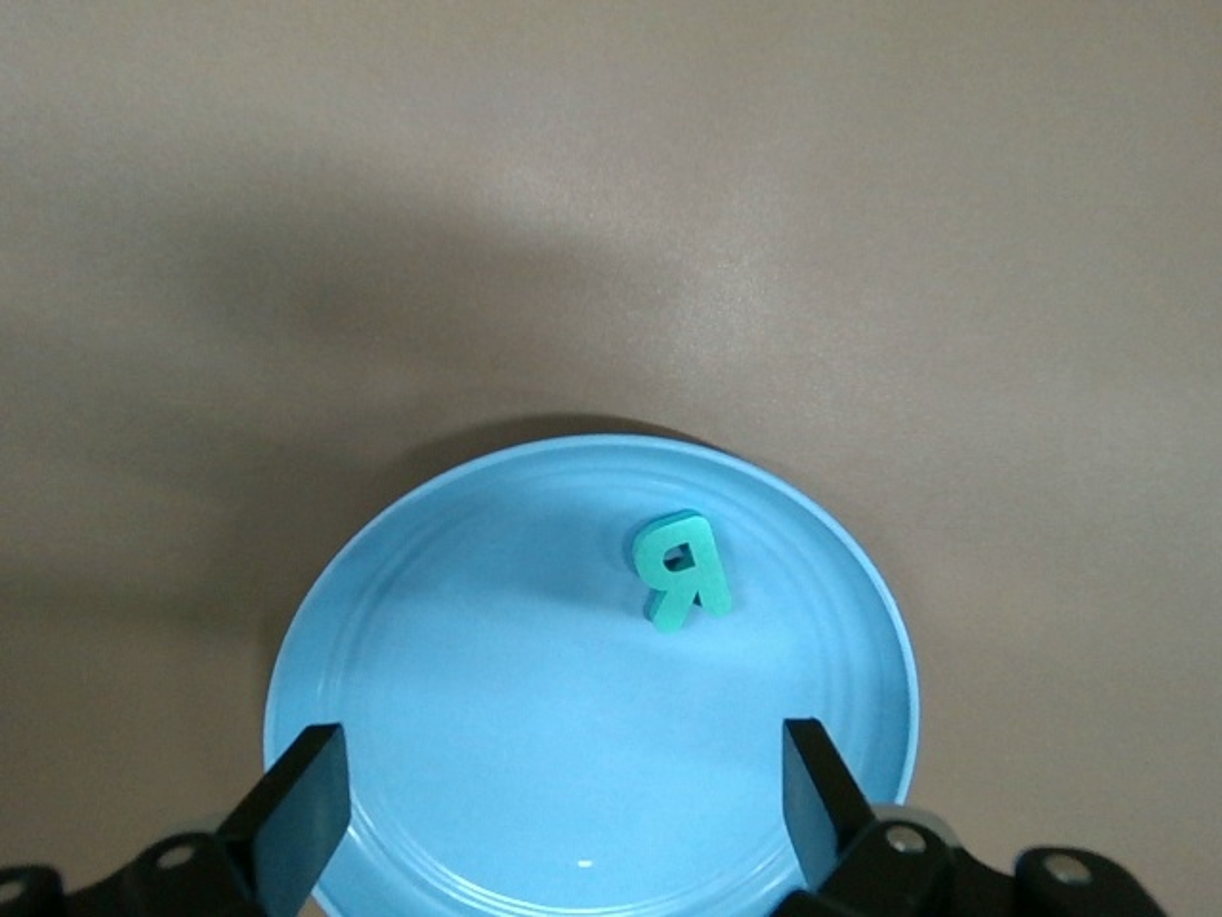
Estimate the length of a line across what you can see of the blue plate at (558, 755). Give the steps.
Real size: about 18.9 cm
Opposite edges: (273, 676), (915, 676)
Apparent size = 915 - 273 = 642 px
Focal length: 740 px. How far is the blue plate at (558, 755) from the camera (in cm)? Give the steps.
Distance = focal length * real size / apparent size = 740 * 18.9 / 642 = 21.8 cm
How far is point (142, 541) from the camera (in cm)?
22.1
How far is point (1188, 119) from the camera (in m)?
0.222
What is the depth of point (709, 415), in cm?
22.8
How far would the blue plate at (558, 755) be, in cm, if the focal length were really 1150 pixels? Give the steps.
Distance = focal length * real size / apparent size = 1150 * 18.9 / 642 = 33.9 cm
